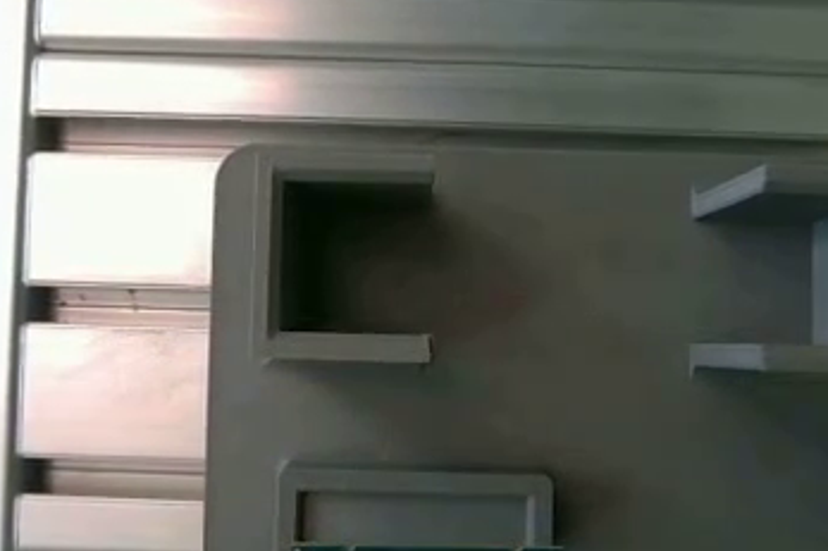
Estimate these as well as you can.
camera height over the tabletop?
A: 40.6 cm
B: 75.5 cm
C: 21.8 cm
C: 21.8 cm
